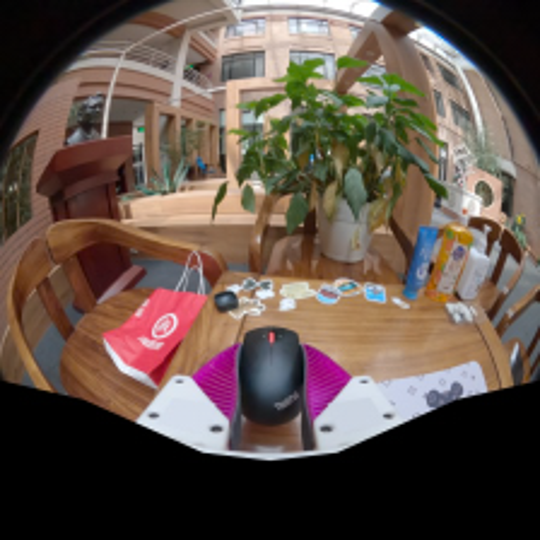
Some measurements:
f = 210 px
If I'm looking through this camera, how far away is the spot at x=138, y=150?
Maybe 5.035 m.
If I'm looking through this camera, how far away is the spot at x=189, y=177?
Maybe 5.613 m.
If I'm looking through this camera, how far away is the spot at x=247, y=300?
Maybe 0.392 m.
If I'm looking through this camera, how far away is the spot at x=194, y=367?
Maybe 0.256 m.
